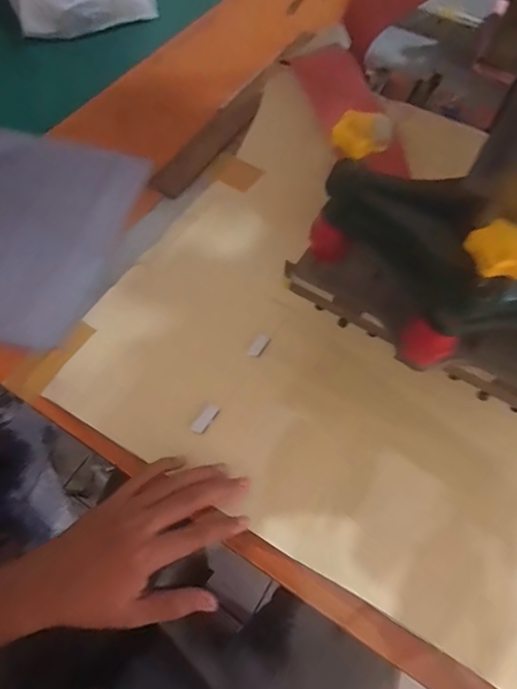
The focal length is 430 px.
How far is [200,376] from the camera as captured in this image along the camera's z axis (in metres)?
0.443

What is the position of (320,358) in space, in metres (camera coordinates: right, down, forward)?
(0.069, 0.015, 0.478)

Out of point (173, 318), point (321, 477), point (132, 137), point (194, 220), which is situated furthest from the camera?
point (132, 137)

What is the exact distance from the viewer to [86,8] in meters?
0.719

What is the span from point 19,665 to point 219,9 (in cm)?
103.8

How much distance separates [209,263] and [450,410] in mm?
319

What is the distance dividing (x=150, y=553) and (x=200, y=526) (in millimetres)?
44

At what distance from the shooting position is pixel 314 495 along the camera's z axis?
40.7 cm

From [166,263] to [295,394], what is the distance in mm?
221

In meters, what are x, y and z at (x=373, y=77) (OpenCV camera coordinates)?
(0.184, -0.427, 0.684)

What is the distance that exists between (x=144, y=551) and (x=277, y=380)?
8.12 inches

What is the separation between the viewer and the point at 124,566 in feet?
1.057

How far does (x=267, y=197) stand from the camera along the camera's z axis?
1.882 feet

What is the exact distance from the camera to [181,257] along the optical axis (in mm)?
522

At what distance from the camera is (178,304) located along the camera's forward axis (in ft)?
1.588

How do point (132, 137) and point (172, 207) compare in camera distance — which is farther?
point (132, 137)

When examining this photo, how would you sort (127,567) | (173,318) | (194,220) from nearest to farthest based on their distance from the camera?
1. (127,567)
2. (173,318)
3. (194,220)

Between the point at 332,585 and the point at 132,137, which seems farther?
the point at 132,137

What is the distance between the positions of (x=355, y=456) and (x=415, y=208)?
245 millimetres

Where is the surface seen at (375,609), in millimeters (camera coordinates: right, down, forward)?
(97, 219, 354)

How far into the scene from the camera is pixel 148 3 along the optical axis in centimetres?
76.2

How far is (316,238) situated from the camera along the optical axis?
37.4cm

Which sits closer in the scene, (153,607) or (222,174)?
(153,607)
